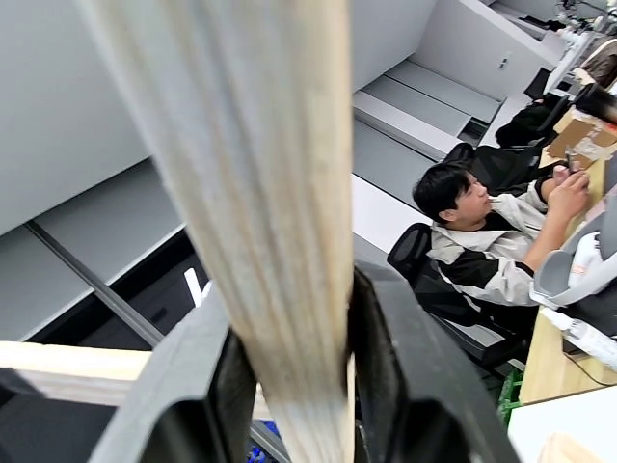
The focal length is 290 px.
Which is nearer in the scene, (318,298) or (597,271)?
(318,298)

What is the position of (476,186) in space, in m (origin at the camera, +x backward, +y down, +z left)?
(-1.042, -0.219, -0.599)

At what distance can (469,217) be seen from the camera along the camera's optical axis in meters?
1.049

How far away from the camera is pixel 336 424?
86mm

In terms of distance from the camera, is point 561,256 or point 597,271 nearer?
point 597,271

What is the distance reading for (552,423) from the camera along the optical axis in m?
0.494

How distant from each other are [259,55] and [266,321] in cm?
4.8

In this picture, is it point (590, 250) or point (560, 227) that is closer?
point (590, 250)

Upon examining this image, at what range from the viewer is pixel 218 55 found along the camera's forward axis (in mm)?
39

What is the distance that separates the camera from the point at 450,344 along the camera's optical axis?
0.200 feet

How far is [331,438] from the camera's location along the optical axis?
0.296 ft

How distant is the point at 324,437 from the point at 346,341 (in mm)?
40

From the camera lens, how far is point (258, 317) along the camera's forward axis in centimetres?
6.2

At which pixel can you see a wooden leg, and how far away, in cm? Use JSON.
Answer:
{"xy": [250, 174], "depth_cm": 4.7}

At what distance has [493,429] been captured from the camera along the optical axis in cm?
4.8

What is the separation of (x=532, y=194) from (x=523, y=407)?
0.852m

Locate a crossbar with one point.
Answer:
[87,371]

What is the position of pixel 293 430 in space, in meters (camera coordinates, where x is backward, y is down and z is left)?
(-0.088, 0.055, 0.004)

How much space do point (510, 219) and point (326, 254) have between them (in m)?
1.260
